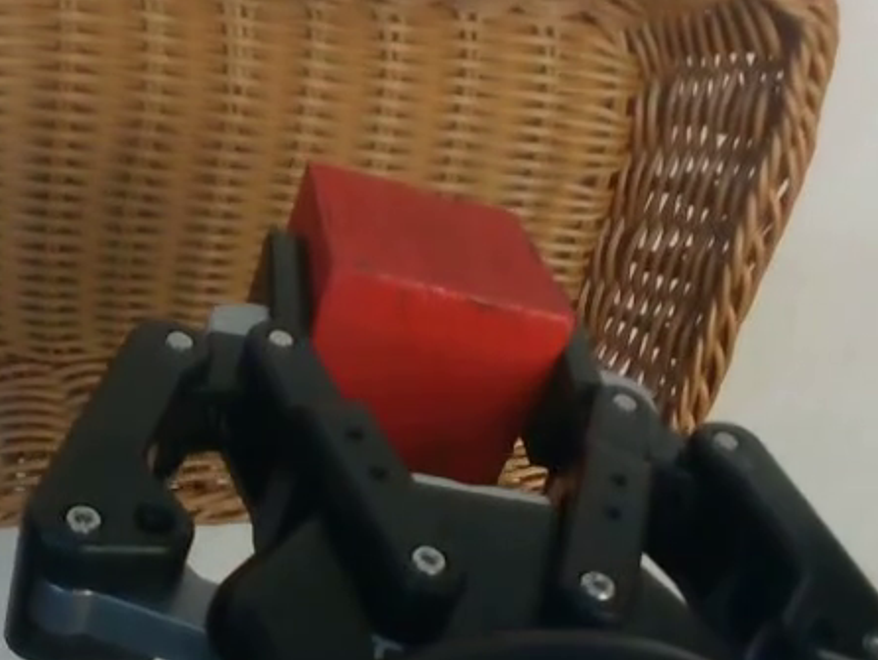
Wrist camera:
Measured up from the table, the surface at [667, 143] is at 16 millimetres.
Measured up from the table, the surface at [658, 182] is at 17 millimetres.
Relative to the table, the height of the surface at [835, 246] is 0 millimetres.
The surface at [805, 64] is 51 millimetres above the table.
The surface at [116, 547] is 248 millimetres above the table.
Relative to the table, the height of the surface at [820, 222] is 0 millimetres.
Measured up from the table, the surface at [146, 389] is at 213 millimetres.
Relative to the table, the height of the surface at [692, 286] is 43 millimetres.
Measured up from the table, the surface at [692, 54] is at 17 millimetres.
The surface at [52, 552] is 248 millimetres above the table.
